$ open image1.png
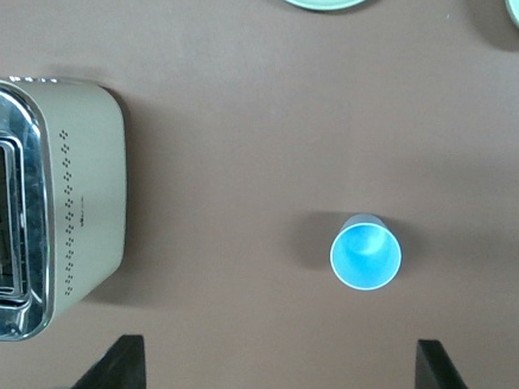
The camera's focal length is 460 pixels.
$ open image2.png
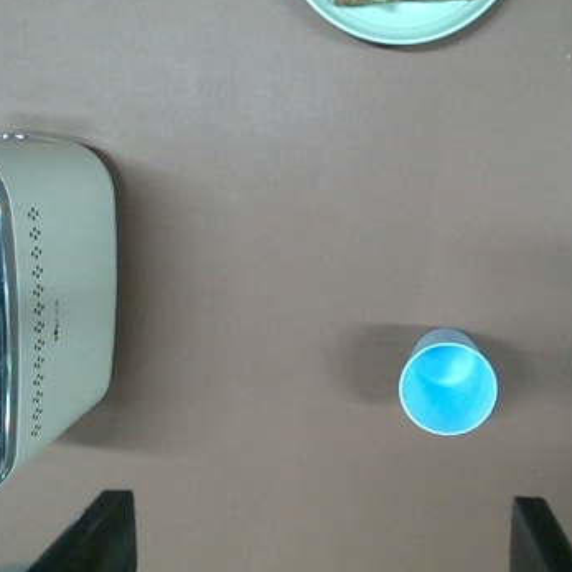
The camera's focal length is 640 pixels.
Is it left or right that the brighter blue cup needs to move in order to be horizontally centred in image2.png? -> left
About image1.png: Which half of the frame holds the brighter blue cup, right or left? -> right
